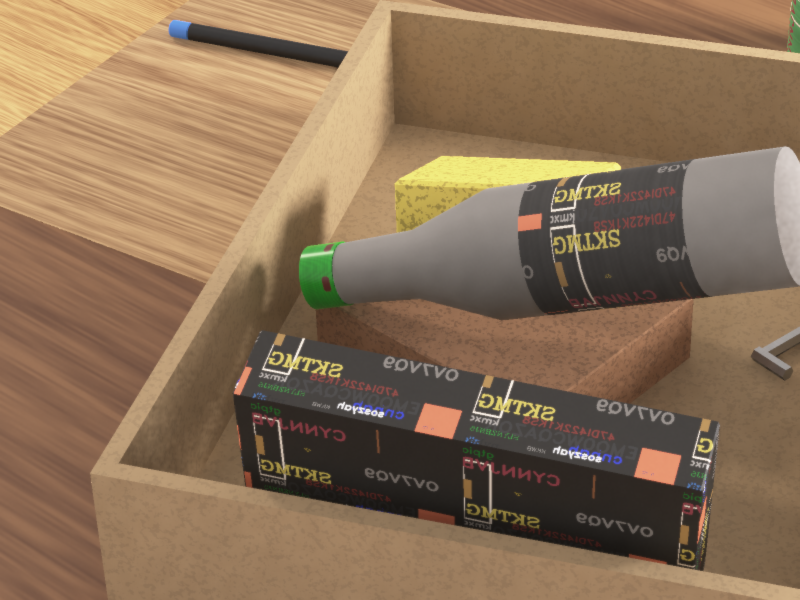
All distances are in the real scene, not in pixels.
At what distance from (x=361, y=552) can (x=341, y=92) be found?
12.74 inches

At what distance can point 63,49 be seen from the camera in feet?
8.829

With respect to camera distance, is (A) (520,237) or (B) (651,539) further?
(A) (520,237)

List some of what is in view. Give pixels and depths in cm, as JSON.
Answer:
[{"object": "bottle", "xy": [584, 242], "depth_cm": 98.4}, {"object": "pen", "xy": [257, 43], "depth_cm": 133.5}]

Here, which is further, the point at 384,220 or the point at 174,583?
the point at 384,220

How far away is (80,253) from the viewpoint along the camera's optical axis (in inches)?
46.68

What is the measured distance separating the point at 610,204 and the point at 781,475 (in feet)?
0.499

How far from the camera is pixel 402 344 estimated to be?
1.054 m

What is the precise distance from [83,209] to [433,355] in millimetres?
262

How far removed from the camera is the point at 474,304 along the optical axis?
1019 mm

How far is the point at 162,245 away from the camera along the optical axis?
1189mm

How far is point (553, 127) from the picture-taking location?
124.2 cm

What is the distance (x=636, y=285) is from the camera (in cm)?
98.4

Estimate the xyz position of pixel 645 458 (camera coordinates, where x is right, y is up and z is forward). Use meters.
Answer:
(0.093, -0.060, 0.872)

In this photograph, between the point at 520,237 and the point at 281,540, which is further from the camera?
the point at 520,237

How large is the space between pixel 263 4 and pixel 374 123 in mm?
190

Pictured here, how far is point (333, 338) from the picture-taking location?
109.1 cm

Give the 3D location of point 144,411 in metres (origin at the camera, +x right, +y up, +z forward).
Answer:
(-0.107, -0.047, 0.963)
